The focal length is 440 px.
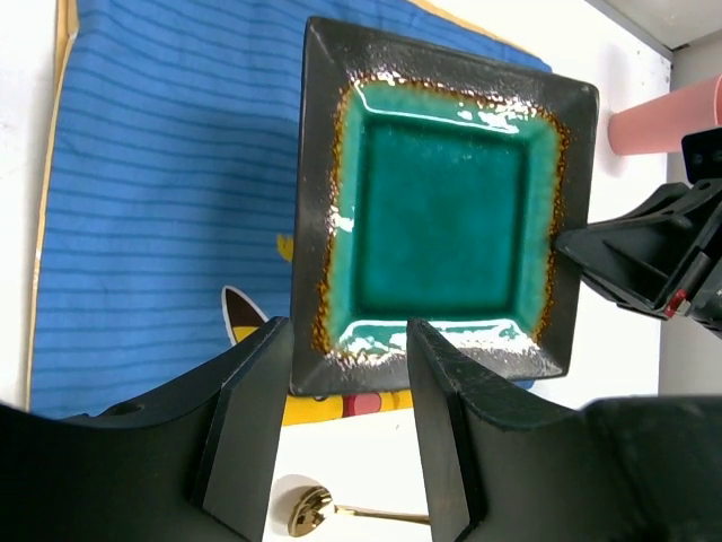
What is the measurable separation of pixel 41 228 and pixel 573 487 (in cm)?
29.6

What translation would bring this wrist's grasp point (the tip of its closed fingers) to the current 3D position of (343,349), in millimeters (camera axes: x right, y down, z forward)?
(-6, 26, 110)

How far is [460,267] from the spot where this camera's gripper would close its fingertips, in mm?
154

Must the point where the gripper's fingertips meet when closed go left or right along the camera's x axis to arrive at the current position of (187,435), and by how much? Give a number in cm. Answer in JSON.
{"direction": "left", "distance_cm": 2.0}

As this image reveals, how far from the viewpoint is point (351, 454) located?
15.10 inches

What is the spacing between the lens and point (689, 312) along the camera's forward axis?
294 millimetres

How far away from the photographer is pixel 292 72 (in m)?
0.334

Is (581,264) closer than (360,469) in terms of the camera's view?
Yes

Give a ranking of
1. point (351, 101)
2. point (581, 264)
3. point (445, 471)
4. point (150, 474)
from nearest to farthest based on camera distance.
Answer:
point (150, 474) < point (445, 471) < point (351, 101) < point (581, 264)

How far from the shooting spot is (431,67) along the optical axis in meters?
0.259

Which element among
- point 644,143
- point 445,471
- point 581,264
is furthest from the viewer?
point 644,143

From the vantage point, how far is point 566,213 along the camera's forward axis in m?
0.307

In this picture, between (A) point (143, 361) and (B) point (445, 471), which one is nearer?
(B) point (445, 471)

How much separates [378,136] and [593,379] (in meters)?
0.522

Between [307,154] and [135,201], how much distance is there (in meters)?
0.123

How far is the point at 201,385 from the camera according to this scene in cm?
8.7

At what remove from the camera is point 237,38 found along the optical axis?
31.1 centimetres

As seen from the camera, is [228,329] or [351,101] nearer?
[351,101]

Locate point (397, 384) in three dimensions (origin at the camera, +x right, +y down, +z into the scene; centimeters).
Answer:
(2.1, 6.6, 27.2)

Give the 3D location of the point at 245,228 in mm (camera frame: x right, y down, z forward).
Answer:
(-86, -35, 321)

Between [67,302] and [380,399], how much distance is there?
25.3 cm

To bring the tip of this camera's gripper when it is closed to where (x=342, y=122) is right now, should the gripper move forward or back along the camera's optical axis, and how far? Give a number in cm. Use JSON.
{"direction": "forward", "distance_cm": 9.6}

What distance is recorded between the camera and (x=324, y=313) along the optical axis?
25.3 centimetres

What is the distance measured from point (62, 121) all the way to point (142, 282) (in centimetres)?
10.3

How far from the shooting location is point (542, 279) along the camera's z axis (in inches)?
12.06

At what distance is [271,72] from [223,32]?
0.040 m

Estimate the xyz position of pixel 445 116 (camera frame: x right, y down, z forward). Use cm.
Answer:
(4.9, -9.7, 26.7)
